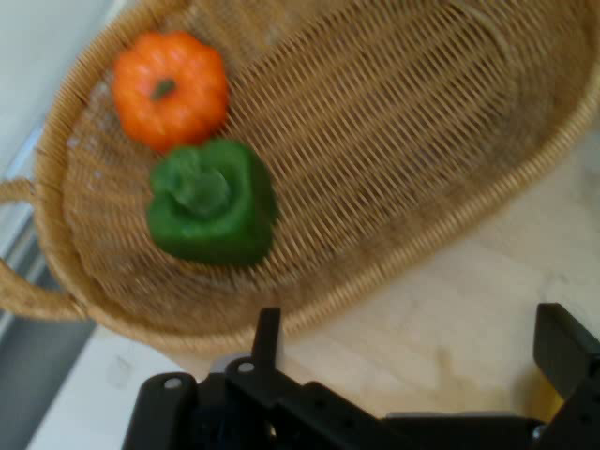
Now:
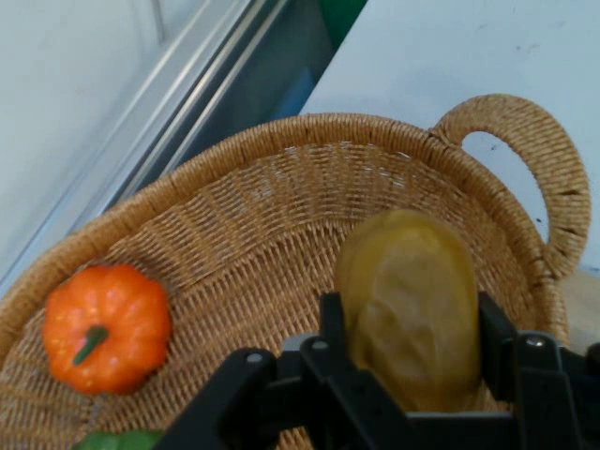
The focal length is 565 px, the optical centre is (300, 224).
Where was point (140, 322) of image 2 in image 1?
[202, 77]
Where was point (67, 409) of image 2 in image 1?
[135, 178]
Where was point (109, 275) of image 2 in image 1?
[170, 37]
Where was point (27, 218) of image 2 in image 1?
[71, 44]
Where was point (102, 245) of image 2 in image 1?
[160, 15]
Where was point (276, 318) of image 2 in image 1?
[326, 84]
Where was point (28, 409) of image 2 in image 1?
[101, 173]
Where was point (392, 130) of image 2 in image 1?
out of view
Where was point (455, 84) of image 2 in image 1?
out of view
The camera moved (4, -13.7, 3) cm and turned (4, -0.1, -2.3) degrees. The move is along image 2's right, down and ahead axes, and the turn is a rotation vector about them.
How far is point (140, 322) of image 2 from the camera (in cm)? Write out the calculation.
Same point in image 1: (202, 77)
Lens distortion: small
Corrected for the turn = (202, 77) rotated by (-4, 0.1, 2.3) degrees = (210, 115)
Disparity in y = 115 - 322 = -207 px
Pixels from centre = 115 - 224 = -109 px
Depth = (focal length · move down - pixels from centre · move ahead) / disparity = (565 · (-13.7) - (-109) · 3) / (-207) = (-7740.5 - (-327)) / (-207) = -7413.5 / (-207) = 35.8 cm
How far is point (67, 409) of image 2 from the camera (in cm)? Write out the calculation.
Same point in image 1: (135, 178)
Lens distortion: small
Corrected for the turn = (135, 178) rotated by (-4, 0.1, 2.3) degrees = (138, 211)
Disparity in y = 211 - 409 = -198 px
Pixels from centre = 211 - 224 = -13 px
Depth = (focal length · move down - pixels from centre · move ahead) / disparity = (565 · (-13.7) - (-13) · 3) / (-198) = (-7740.5 - (-39)) / (-198) = -7701.5 / (-198) = 38.9 cm
